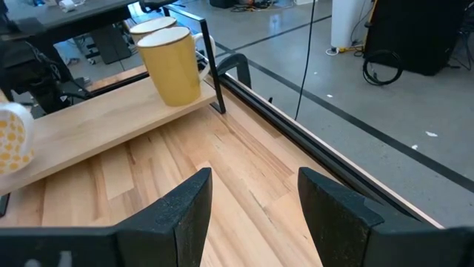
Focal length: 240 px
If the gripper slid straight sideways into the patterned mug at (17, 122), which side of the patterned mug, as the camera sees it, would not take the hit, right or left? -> Left.
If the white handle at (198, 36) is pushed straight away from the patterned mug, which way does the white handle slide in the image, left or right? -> Right.
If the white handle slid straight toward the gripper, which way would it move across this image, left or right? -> Right.
